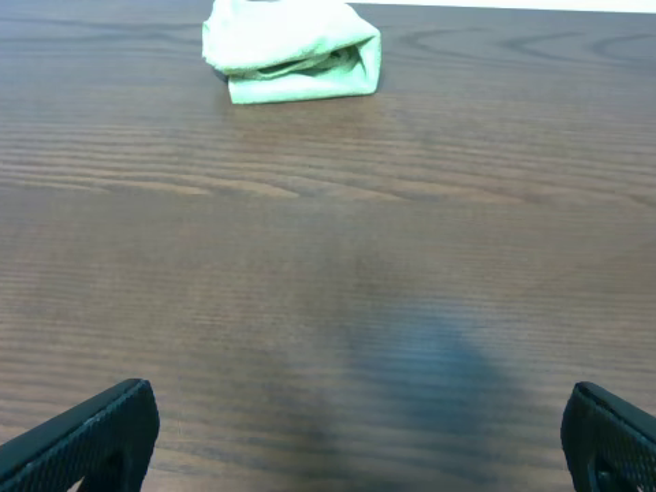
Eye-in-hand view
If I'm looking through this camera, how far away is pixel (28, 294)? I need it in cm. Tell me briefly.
Maybe 27 cm.

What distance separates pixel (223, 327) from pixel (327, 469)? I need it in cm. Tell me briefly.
That's roughly 9 cm.

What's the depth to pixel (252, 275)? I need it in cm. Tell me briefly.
Its depth is about 27 cm.

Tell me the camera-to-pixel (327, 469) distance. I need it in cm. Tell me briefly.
About 20 cm.

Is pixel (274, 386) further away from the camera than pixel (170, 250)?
no

